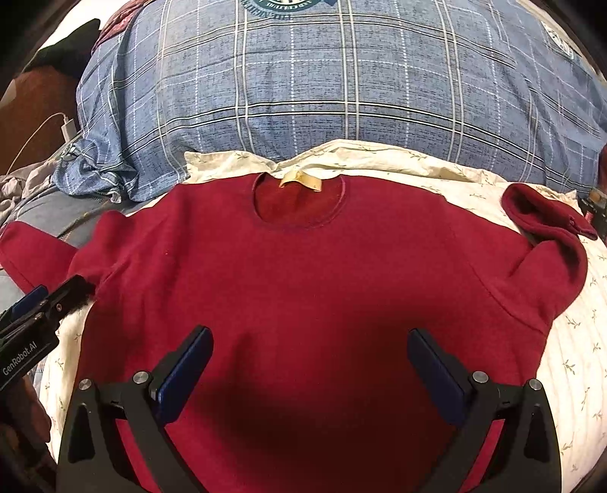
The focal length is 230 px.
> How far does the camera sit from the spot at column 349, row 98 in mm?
251
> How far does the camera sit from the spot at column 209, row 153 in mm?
306
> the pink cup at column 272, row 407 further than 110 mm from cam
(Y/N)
pink cup not found
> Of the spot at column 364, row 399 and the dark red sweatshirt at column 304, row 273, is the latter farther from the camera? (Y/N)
Y
